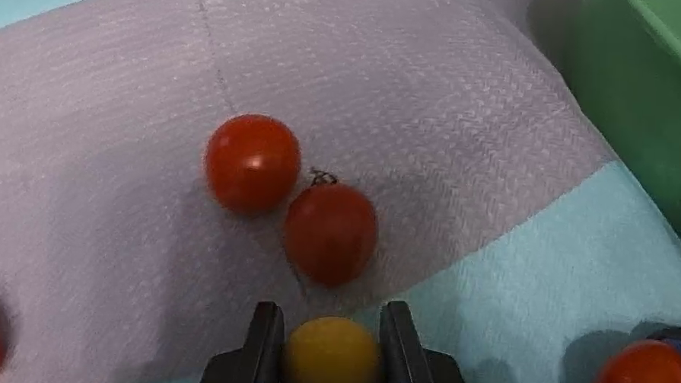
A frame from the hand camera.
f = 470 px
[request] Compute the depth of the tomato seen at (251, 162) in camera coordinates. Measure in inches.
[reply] ~5.4 inches
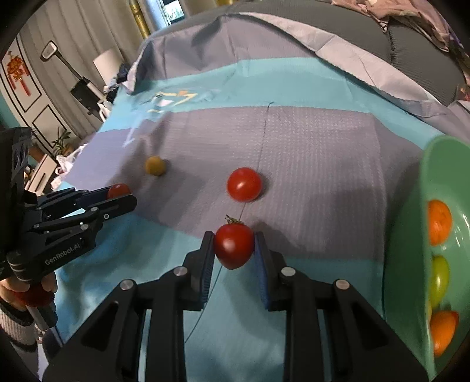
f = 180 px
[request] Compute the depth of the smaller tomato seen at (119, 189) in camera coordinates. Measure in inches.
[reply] ~6.2 inches
